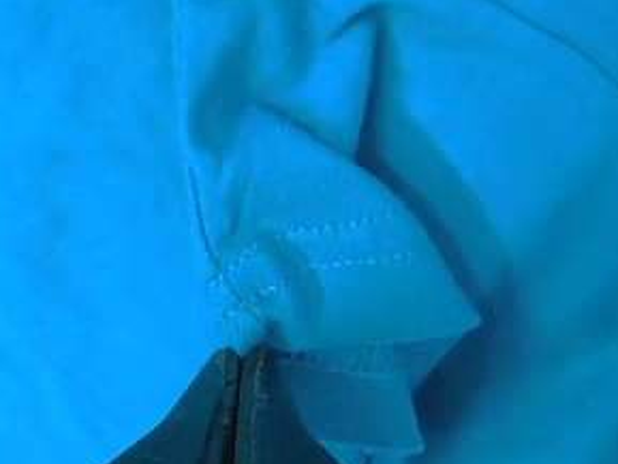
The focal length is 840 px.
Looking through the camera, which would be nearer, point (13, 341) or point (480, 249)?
point (480, 249)

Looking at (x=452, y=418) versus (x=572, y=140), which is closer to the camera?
(x=572, y=140)

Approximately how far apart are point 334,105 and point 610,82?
46 millimetres

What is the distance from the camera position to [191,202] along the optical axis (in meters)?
0.171

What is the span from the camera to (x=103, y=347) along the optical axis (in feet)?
0.632

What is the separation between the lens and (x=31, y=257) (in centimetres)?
18.6

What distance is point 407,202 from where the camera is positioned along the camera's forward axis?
0.159m

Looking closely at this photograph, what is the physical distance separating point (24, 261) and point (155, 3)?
2.70 inches

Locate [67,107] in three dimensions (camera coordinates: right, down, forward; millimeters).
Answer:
(-48, -25, 168)

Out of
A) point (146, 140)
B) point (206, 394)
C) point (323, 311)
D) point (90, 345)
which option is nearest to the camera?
point (206, 394)

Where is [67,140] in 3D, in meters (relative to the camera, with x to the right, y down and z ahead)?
(-0.049, -0.019, 0.171)

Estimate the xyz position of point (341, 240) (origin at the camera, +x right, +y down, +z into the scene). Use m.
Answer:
(0.005, 0.002, 0.145)

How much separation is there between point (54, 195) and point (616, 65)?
112mm

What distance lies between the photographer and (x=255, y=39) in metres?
0.148

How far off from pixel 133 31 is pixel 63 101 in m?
0.022

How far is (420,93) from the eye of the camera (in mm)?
150

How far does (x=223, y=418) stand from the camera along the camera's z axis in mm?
108

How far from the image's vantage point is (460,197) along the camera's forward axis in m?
0.157

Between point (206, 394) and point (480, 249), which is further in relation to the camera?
point (480, 249)

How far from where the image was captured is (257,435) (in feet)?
0.332

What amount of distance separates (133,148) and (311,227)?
1.76 inches

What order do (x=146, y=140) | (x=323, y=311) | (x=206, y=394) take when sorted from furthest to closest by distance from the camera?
1. (x=146, y=140)
2. (x=323, y=311)
3. (x=206, y=394)
